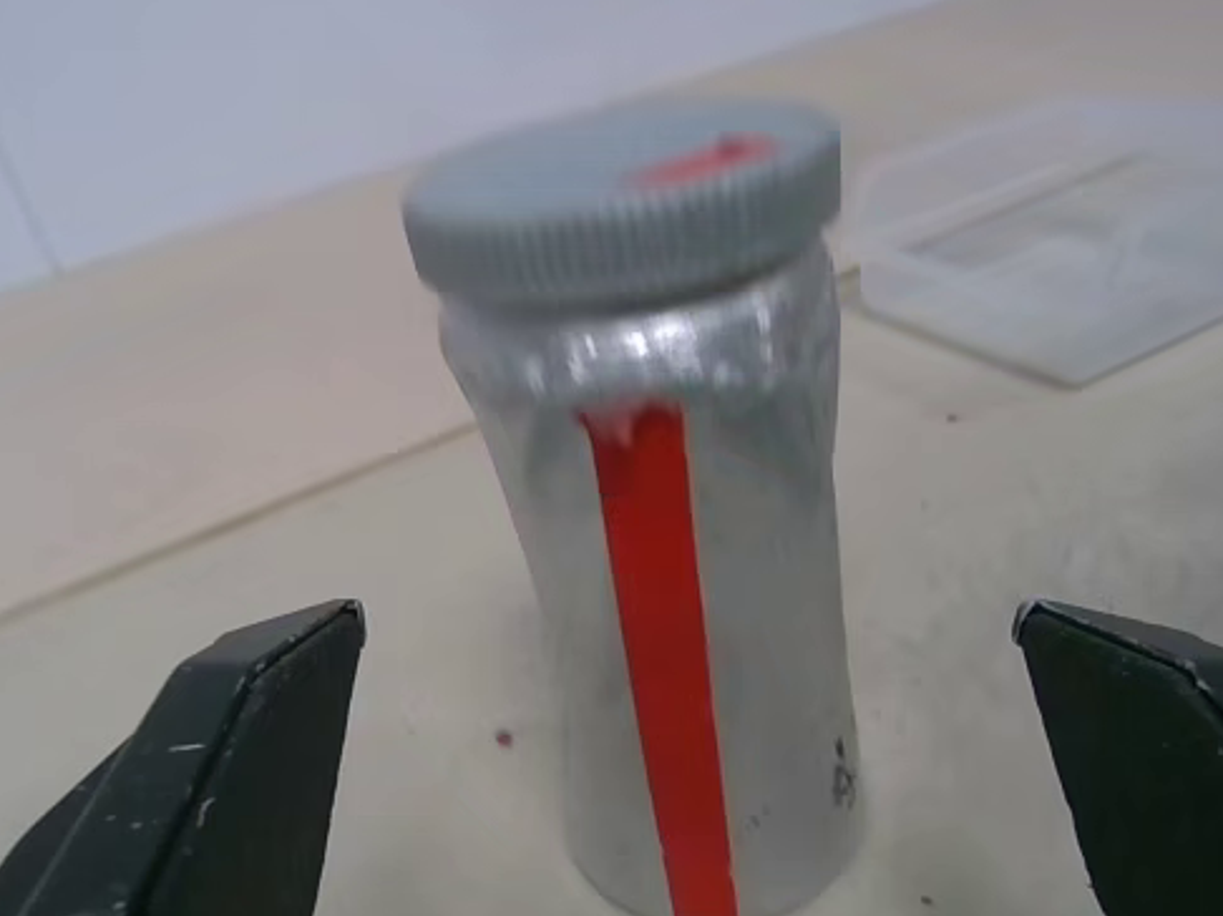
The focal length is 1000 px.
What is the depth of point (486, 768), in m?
0.186
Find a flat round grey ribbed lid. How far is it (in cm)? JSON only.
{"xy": [625, 200], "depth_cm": 9.6}
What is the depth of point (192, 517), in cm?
29.3
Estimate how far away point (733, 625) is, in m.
0.123
